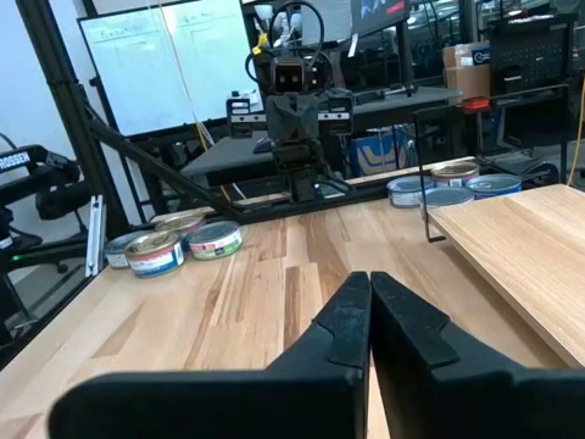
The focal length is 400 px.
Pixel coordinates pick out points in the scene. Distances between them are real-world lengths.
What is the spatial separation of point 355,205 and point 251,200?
22.8 cm

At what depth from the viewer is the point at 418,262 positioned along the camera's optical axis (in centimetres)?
49.0

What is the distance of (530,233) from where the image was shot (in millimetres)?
406

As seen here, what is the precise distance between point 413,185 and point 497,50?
1394mm

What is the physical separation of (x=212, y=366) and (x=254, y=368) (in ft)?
0.145

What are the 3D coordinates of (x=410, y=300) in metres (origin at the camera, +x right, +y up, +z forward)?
(0.025, -0.017, 0.083)

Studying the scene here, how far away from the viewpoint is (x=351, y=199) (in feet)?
2.480

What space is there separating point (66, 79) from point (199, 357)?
1.825 feet

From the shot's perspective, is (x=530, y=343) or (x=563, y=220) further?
(x=563, y=220)

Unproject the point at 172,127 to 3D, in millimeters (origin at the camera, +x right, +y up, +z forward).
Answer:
(-1117, 866, 3867)

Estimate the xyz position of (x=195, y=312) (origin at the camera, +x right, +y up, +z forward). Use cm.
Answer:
(-11.6, -11.3, 49.5)

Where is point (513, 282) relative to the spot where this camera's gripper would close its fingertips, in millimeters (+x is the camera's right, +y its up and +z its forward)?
(173, -36, 223)

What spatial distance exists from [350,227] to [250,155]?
1.660 ft

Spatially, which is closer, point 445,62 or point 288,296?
point 288,296

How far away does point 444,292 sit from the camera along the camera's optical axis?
0.417 meters

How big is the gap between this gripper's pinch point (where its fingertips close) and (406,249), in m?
0.448

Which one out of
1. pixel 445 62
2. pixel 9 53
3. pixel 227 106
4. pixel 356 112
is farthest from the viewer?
pixel 9 53

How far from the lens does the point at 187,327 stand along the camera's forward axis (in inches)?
18.30

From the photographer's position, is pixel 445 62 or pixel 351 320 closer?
pixel 351 320

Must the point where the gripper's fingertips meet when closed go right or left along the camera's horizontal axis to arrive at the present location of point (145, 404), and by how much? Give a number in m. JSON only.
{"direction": "left", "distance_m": 0.035}

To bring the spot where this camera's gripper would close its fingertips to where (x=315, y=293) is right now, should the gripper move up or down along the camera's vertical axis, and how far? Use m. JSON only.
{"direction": "down", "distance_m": 0.070}

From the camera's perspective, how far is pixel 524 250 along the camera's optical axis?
1.237 ft

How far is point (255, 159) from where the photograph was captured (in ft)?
3.403

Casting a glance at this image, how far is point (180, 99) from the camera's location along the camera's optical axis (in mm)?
3730

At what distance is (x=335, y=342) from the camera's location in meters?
0.067

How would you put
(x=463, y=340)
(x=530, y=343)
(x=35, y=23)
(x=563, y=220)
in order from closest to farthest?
(x=463, y=340), (x=530, y=343), (x=563, y=220), (x=35, y=23)

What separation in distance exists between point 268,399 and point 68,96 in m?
0.805
